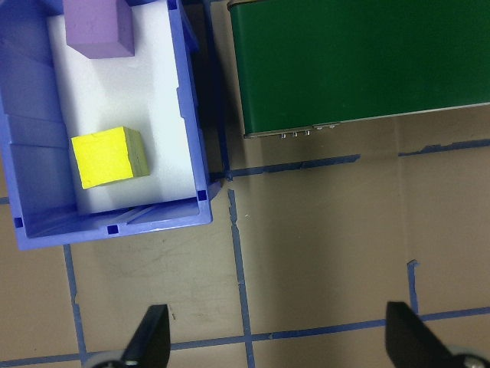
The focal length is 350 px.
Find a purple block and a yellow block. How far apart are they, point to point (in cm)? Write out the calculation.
Purple block: pixel (95, 27), depth ≈ 39.8 cm
Yellow block: pixel (106, 156), depth ≈ 40.0 cm
Offset across the image ≈ 14.6 cm
Depth offset = 40.0 - 39.8 = 0.2 cm
Straight-line distance = sqrt(offset across the image^2 + depth offset^2) = sqrt(14.6^2 + 0.2^2) = 14.6 cm
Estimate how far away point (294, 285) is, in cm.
50.3
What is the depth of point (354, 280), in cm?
50.0
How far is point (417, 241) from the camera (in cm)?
49.3
